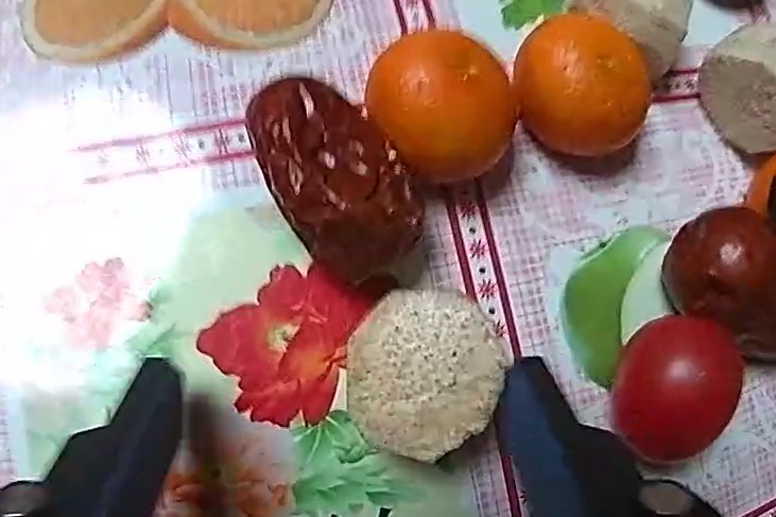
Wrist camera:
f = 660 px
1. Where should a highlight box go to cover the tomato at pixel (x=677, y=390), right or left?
right
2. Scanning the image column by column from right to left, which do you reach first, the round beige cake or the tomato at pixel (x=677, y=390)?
the tomato
